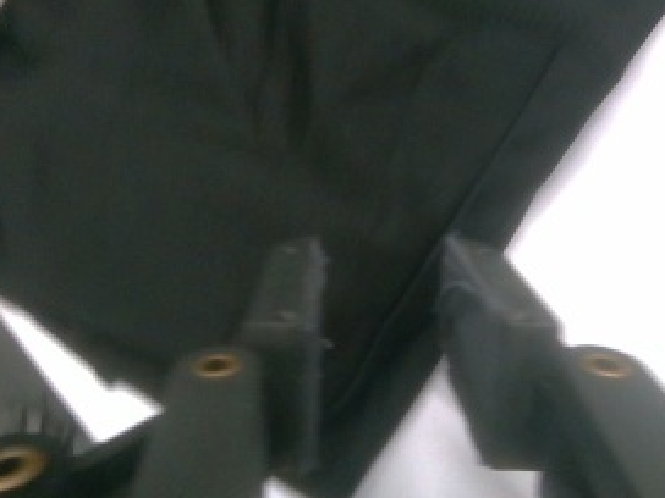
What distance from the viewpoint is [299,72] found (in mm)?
143

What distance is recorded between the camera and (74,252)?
16.1 centimetres

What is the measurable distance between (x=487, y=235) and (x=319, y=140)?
0.048 metres

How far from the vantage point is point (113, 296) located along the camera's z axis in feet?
0.502

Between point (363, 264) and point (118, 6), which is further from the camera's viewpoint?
point (118, 6)

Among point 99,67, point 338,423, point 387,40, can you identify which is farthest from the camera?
point 99,67

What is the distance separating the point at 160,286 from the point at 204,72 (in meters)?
0.065

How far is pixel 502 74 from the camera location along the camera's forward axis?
0.399 ft

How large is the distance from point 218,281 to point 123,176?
0.049 m

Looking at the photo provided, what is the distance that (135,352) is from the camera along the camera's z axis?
147mm

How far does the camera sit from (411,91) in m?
0.130

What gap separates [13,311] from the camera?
0.165 m

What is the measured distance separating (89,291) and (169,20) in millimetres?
88

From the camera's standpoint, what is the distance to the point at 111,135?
0.163m

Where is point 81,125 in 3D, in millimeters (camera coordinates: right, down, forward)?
(-79, -39, 167)

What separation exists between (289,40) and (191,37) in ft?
0.116

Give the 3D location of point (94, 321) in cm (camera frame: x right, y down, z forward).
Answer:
(-6.9, 2.1, 15.5)

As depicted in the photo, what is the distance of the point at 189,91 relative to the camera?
0.157m

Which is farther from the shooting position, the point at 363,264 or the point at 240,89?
the point at 240,89

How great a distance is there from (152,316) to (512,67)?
0.112m

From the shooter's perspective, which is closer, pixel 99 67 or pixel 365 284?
pixel 365 284

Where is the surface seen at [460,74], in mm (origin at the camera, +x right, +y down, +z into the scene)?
(31, -42, 126)

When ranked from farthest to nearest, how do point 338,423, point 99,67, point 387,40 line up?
point 99,67, point 387,40, point 338,423
